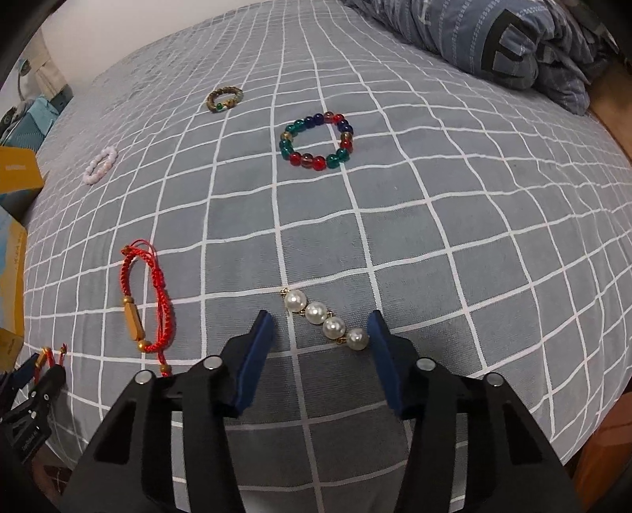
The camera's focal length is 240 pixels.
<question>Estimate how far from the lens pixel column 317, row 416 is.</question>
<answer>About 9.8 centimeters.</answer>
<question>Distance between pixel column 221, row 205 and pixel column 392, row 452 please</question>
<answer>Close to 18.0 centimeters.</answer>
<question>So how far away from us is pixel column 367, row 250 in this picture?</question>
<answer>Its depth is about 13.5 centimeters.</answer>
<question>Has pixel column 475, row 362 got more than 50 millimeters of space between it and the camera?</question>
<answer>yes</answer>
